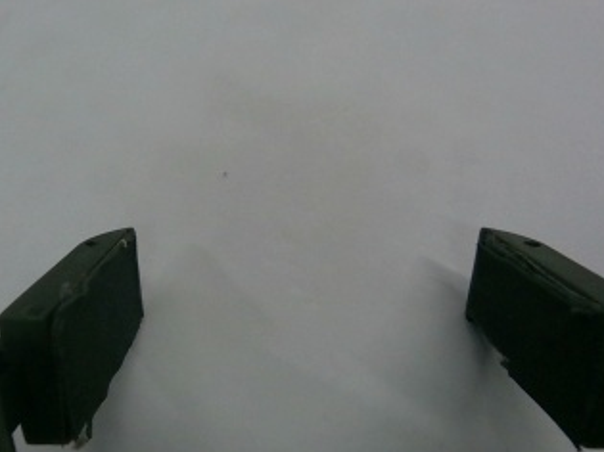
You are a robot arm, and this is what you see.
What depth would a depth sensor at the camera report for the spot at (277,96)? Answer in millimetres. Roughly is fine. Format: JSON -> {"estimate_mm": 136}
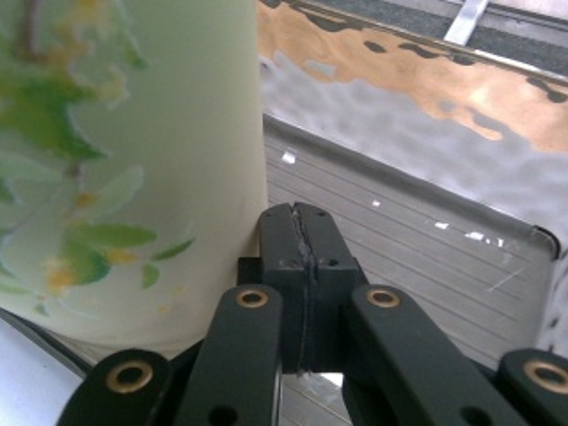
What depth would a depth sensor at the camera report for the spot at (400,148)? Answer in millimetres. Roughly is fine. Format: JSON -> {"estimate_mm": 197}
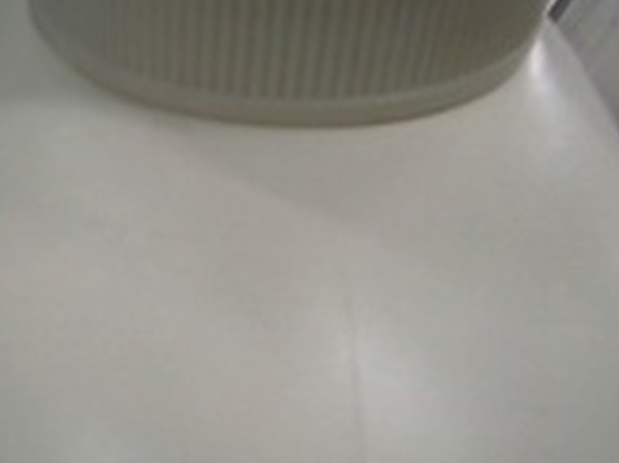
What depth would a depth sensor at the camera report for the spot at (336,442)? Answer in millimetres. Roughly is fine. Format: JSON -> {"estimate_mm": 59}
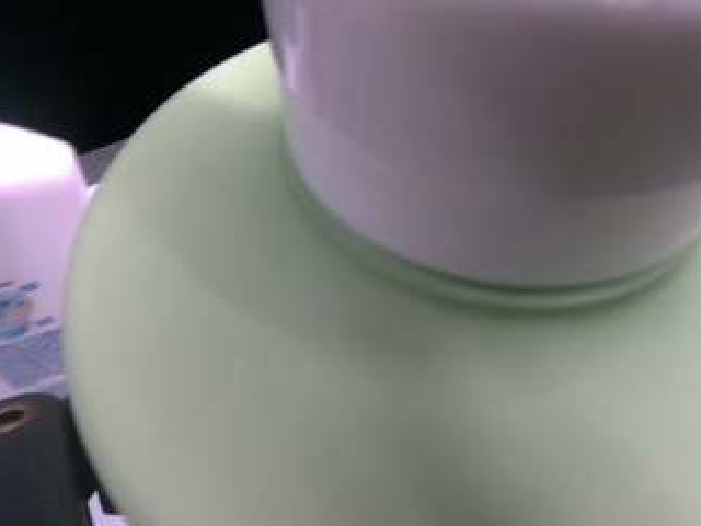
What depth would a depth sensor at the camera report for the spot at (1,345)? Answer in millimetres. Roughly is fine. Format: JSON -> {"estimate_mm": 223}
